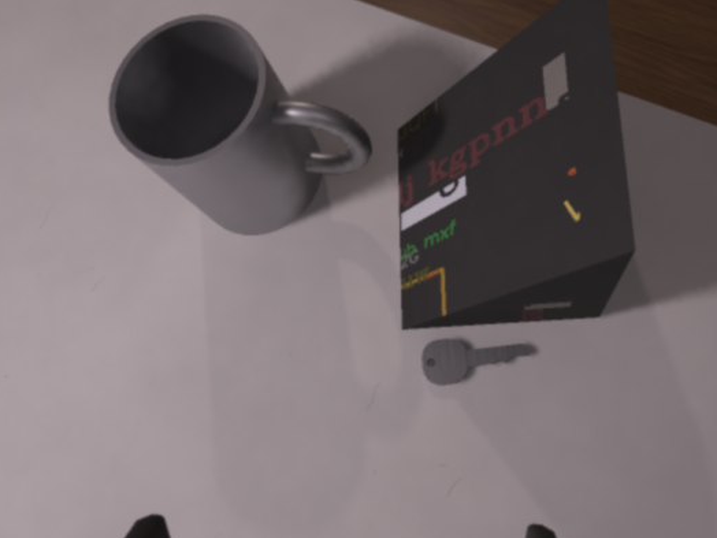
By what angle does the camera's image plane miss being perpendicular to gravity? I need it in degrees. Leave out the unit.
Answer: 23
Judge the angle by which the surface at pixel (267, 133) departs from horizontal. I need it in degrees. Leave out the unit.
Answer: 90
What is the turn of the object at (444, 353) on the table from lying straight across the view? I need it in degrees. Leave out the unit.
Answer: 4
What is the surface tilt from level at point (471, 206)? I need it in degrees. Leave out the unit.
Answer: 45
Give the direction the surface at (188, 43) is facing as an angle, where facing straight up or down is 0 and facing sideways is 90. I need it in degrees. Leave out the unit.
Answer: 90
